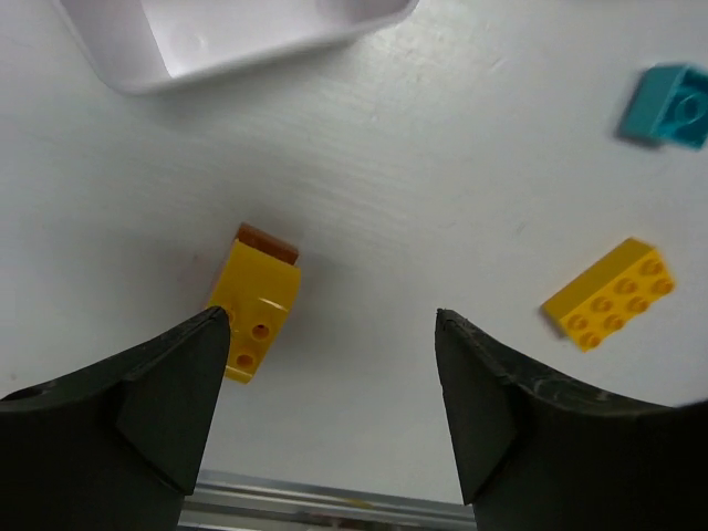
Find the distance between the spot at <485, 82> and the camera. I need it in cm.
Roughly 20.4cm.
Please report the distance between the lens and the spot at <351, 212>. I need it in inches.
Roughly 8.6in.
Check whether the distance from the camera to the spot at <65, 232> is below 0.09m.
No.
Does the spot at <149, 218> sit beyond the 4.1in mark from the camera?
Yes.
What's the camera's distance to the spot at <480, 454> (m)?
Roughly 0.098m.
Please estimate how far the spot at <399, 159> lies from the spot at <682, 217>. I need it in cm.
Roughly 17.2cm.
